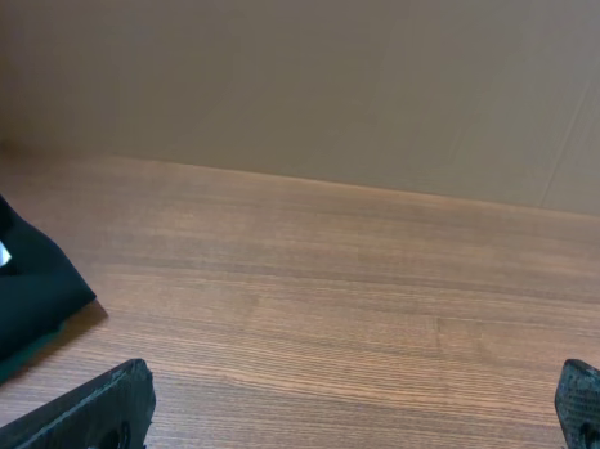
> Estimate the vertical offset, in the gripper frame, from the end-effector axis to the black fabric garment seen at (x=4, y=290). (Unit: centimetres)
9.6 centimetres down
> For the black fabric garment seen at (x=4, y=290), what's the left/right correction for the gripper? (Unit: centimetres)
25.4 centimetres to the left
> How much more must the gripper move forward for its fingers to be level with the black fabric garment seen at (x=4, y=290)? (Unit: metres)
0.177 metres
